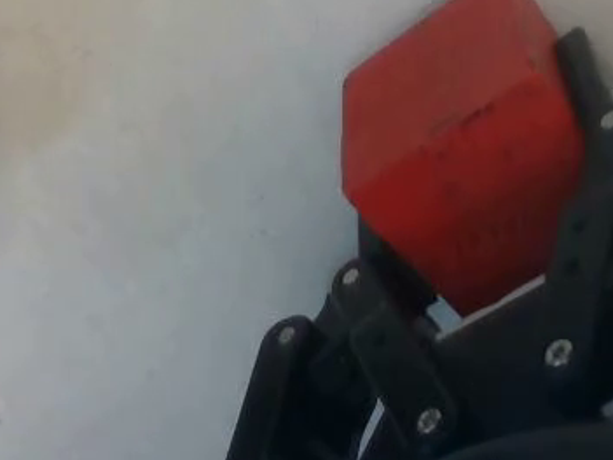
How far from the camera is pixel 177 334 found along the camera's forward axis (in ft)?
1.117

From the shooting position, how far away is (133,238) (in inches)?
12.52

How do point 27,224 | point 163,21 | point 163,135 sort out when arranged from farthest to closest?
point 27,224 > point 163,135 > point 163,21

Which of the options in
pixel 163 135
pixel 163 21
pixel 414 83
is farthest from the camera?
pixel 163 135

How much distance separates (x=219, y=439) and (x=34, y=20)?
161mm

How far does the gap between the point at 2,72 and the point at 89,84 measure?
0.073ft

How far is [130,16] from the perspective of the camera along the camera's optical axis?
0.275m

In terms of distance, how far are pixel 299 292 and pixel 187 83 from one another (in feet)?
0.254

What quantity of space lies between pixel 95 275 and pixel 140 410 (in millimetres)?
60

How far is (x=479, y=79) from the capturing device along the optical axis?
0.747 feet

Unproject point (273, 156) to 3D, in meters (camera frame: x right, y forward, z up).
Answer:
(-0.009, 0.298, 0.020)

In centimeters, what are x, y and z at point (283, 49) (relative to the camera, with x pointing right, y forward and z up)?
(-0.6, 27.8, 4.6)

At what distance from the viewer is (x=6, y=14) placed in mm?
277

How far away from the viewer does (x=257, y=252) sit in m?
0.319

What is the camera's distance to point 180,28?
27.6cm

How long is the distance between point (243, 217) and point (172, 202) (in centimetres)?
2.1

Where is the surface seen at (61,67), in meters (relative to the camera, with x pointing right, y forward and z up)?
(-0.063, 0.285, 0.042)

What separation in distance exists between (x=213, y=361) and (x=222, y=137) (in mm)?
86

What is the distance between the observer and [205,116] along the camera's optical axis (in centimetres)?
29.1

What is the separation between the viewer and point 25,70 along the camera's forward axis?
286 mm

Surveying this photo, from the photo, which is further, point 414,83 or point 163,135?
point 163,135

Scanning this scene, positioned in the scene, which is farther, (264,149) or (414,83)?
(264,149)

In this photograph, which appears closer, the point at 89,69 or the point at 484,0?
the point at 484,0
